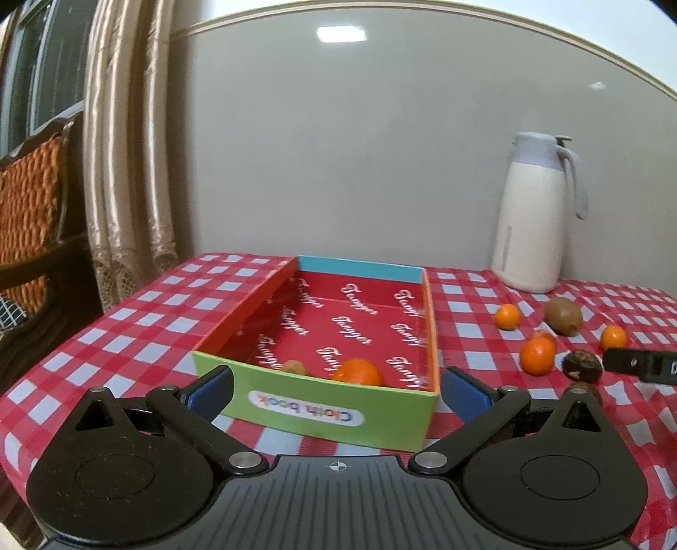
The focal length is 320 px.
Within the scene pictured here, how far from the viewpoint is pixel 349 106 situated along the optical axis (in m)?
0.510

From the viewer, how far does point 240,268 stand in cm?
52.2

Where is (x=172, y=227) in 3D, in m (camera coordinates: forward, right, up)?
(0.602, -0.354, 0.138)

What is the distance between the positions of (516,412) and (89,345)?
1.292ft

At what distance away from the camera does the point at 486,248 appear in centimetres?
56.2

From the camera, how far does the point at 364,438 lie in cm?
19.1

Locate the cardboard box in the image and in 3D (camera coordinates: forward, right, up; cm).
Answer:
[296,406], at (19.0, -2.6, -7.2)

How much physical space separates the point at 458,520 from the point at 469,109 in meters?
0.612

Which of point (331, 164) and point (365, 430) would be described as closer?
point (365, 430)

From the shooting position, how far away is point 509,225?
17.37 inches

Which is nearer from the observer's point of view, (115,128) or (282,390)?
(282,390)

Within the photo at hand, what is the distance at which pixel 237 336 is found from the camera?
26.1cm

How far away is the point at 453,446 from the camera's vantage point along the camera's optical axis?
0.065m

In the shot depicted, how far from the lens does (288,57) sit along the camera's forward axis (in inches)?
19.06

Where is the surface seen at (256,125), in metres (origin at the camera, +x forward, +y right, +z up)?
(0.546, -0.161, 0.329)

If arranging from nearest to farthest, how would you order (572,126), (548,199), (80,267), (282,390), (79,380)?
(282,390), (79,380), (548,199), (572,126), (80,267)

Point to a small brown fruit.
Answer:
(295,367)

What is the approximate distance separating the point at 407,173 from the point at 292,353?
1.329 feet

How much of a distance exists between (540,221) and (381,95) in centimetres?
35.1
